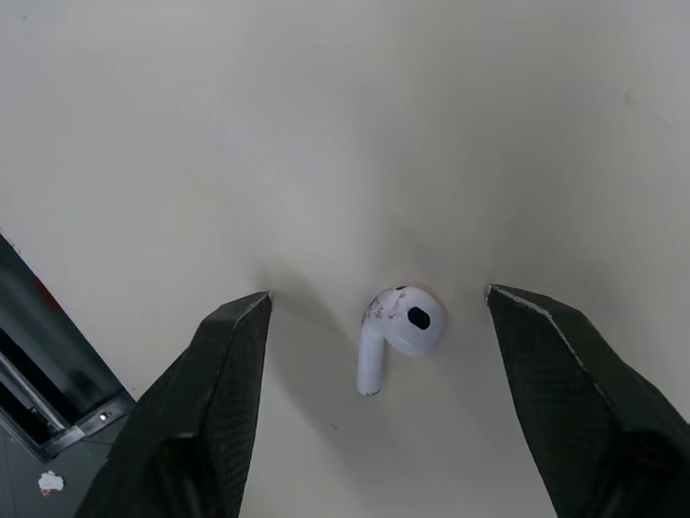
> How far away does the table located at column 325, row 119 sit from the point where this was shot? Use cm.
9.2
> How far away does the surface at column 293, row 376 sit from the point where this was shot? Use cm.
11.1
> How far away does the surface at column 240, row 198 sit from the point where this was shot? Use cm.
10.2
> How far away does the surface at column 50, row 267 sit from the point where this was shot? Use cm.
11.1
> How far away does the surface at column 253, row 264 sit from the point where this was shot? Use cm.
10.6
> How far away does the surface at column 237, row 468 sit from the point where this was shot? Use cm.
7.2
